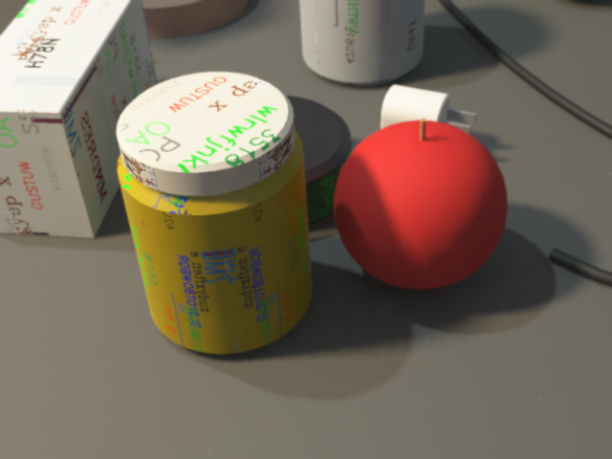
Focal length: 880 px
Operator: Checking: how far is pixel (x=41, y=56) from my camera right now? Use a full sentence.
Robot: The camera depth at pixel (x=41, y=56) is 45.0cm.
Operator: From the camera, how far is the jar at (x=217, y=209)? Use a full sentence.
Robot: The camera is separated from the jar at (x=217, y=209) by 33.6cm.
Operator: Which of pixel (x=316, y=248) or pixel (x=492, y=436) is the shorter distance from the camera? Use a full sentence.
Robot: Of pixel (x=316, y=248) and pixel (x=492, y=436), nearest the camera position is pixel (x=492, y=436).
Operator: What's the distance to pixel (x=432, y=258) from the camera position? Use a full sentence.
Robot: From the lens, pixel (x=432, y=258) is about 37.9cm away.
Operator: Find the distance between the jar at (x=217, y=209) and pixel (x=316, y=248). Use a full sentence.
Robot: In the real scene, the jar at (x=217, y=209) and pixel (x=316, y=248) are separated by 11.8cm, point to point.
Operator: Give me the direct distance from pixel (x=323, y=151) to pixel (x=365, y=147). Use a full sentence.
Robot: From pixel (x=323, y=151) to pixel (x=365, y=147) it is 5.7cm.
Operator: Is it the case that pixel (x=289, y=126) is closer to the camera than pixel (x=323, y=151)?
Robot: yep
Operator: What is the Euclidean distance between pixel (x=432, y=258) and pixel (x=492, y=436)? Use a full sentence.
Robot: Taking depth into account, pixel (x=432, y=258) and pixel (x=492, y=436) are 7.8cm apart.
